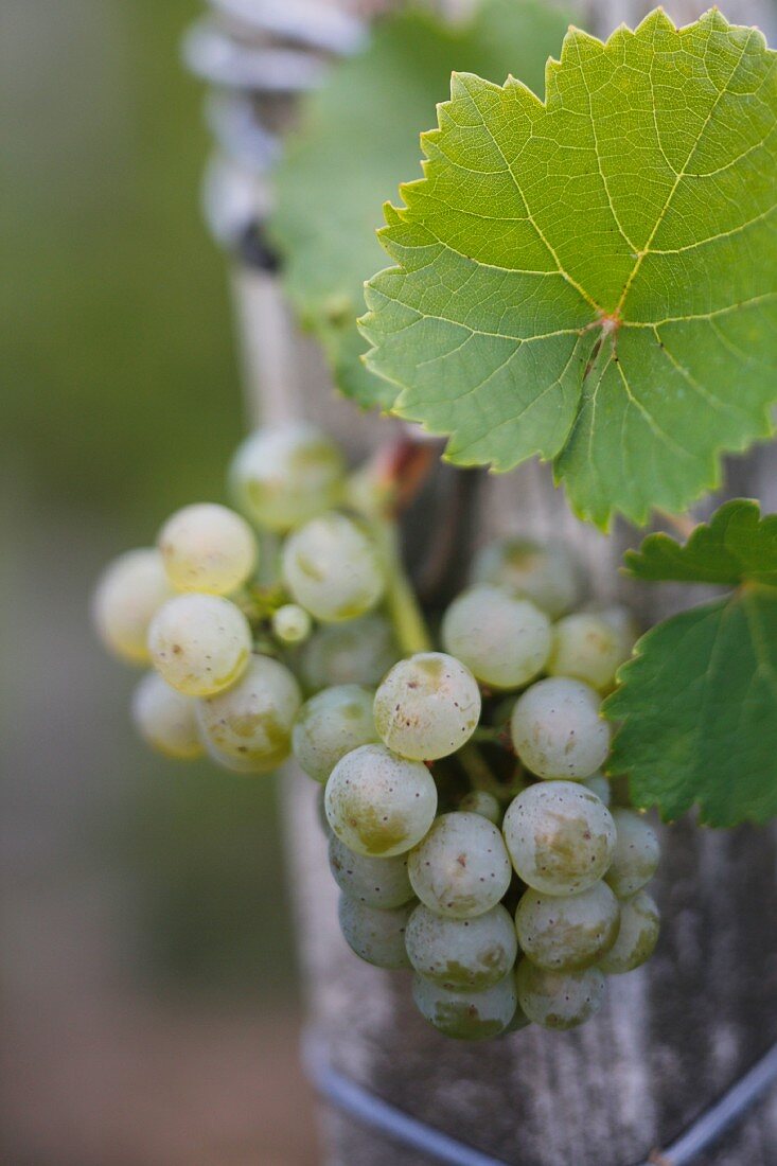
Prompt: Relative to pixel column 447, row 904, how far back does the green grape near column 129, row 602 sit?
Response: 39 millimetres

Prompt: How far do you reckon the green grape near column 129, row 602 is from the bunch of grapes near column 403, row 729?
Response: 54 millimetres

Prompt: The grape stem near column 401, row 592 farther than the bunch of grapes near column 403, row 729 by?
Response: 35 millimetres

Prompt: How much distance separates the camera from pixel column 727, row 147?
Response: 162 millimetres

Prompt: Estimate how far from the lens pixel column 424, row 197 is.
Response: 166 millimetres

Prompt: Guess how far pixel column 712, row 994 is from the lens.
Response: 197 millimetres

